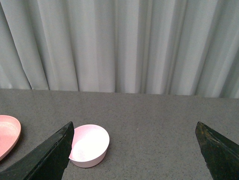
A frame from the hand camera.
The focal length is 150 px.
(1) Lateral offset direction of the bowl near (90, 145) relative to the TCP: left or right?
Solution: left
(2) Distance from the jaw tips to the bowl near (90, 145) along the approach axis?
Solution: ~22.8 centimeters
